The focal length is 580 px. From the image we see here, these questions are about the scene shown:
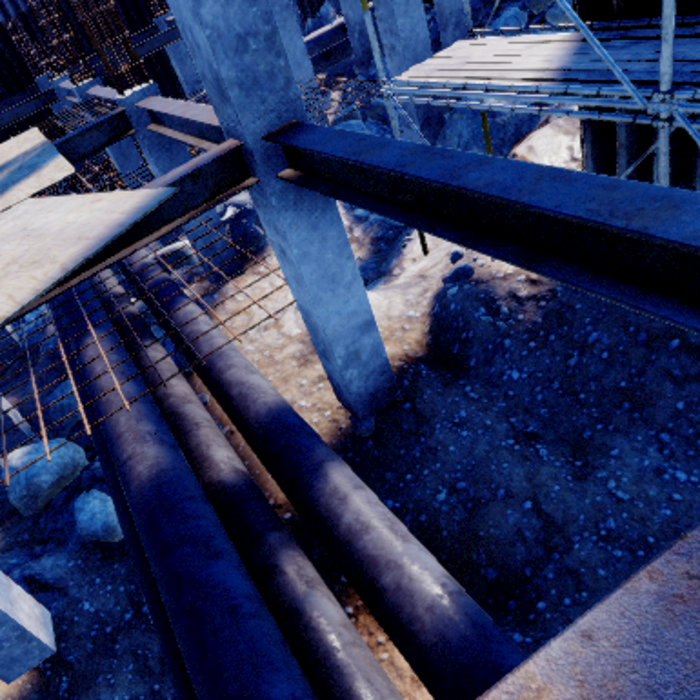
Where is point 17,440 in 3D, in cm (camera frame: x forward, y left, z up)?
(991, 607, -166)

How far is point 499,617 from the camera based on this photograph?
541cm

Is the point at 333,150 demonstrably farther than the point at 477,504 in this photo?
No

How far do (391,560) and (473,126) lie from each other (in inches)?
340

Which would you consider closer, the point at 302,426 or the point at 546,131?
the point at 302,426

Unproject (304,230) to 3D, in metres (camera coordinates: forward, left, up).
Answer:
(5.73, 0.47, 1.15)

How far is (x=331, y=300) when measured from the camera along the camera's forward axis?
6.23 metres

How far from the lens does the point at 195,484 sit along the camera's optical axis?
522 cm

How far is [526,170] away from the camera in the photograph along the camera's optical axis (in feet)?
10.1

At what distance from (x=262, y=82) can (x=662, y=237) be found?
148 inches

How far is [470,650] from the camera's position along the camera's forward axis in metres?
3.90

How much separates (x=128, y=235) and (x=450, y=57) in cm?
529

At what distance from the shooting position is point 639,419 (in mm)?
5811

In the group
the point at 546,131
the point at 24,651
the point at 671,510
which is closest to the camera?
the point at 671,510

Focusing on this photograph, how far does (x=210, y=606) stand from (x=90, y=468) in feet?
20.4

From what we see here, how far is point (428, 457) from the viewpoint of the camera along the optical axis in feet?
21.7

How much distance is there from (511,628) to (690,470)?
2.07 m

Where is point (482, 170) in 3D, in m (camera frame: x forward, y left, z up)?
(3.24, -0.68, 0.94)

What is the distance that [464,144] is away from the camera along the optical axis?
437 inches

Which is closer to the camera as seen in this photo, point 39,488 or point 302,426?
point 302,426

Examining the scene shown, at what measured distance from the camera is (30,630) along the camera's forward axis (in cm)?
585

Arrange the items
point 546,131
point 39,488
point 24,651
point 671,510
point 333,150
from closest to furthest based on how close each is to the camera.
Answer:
point 333,150, point 671,510, point 24,651, point 39,488, point 546,131

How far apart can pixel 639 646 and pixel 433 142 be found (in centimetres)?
1197
